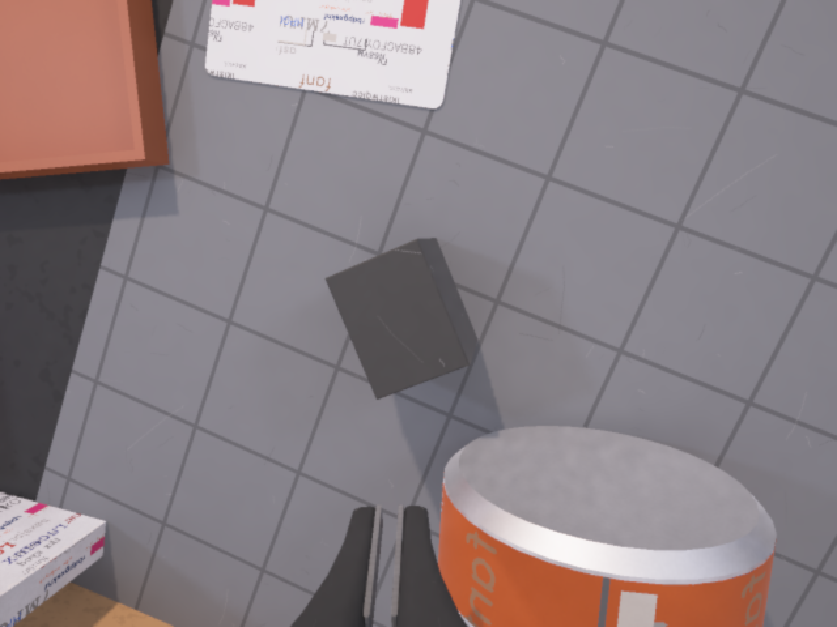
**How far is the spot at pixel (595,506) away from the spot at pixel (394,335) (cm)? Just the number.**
6.9

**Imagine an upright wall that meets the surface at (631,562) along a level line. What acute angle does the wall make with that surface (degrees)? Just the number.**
45

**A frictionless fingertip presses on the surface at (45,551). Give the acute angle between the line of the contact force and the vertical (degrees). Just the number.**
90

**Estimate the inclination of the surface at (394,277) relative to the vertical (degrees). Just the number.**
90

